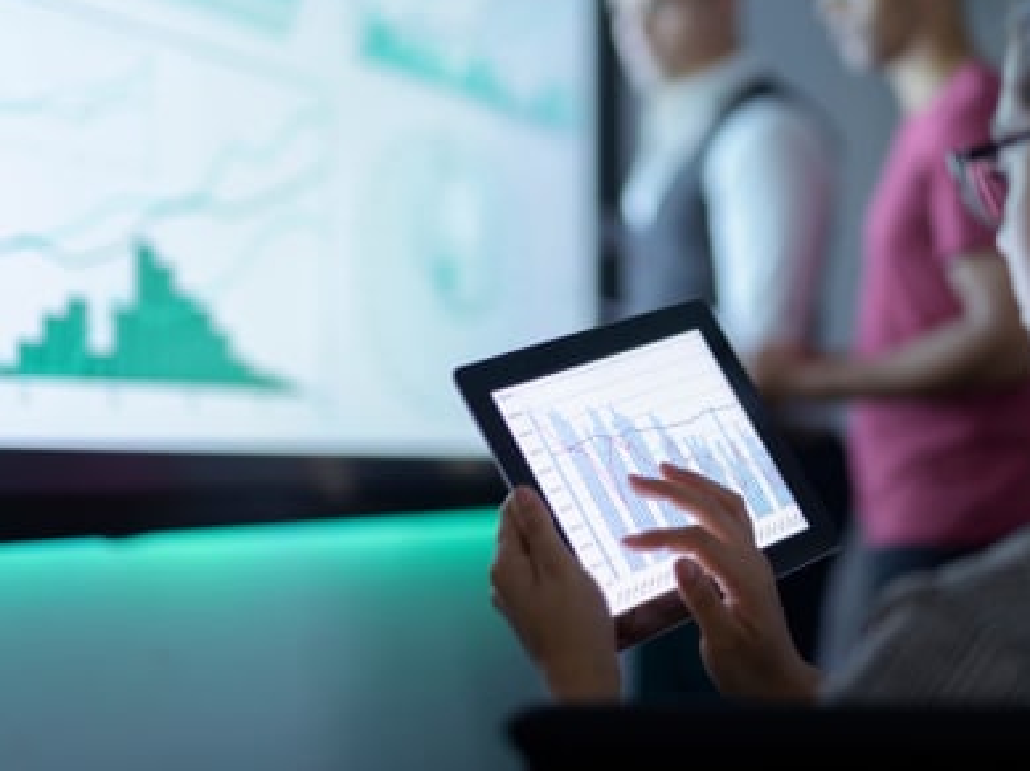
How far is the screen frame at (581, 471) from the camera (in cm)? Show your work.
Edges: (539, 342), (683, 622)
Actual span ≈ 20.1 cm
Apparent span = √((683 - 539)² + (622 - 342)²) = 315 px
Focal length ≈ 1680 px
Distance from the camera = focal length · actual span / apparent span = 1680 · 20.1 / 315 = 107.2 cm
